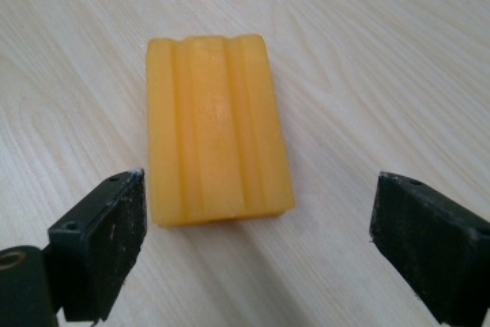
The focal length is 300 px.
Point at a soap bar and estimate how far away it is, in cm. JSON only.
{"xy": [218, 173], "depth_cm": 14.9}
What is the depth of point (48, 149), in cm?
17.8
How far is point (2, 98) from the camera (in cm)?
18.6
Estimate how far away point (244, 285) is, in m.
0.162
